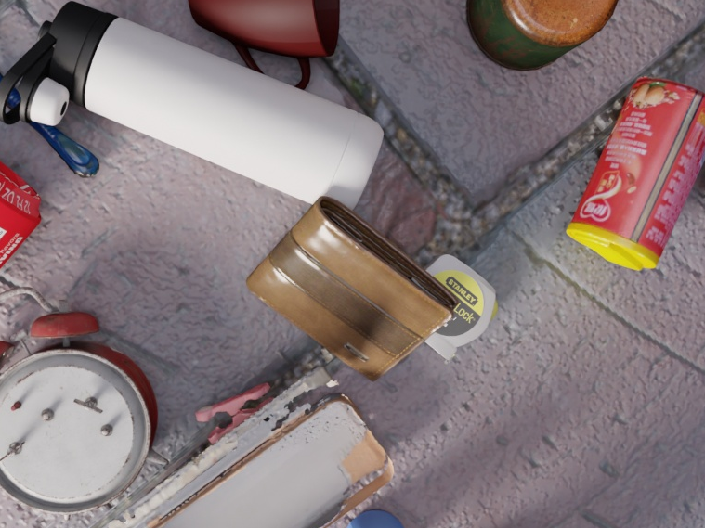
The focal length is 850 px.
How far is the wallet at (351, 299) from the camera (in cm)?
58.2
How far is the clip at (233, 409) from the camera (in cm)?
60.5
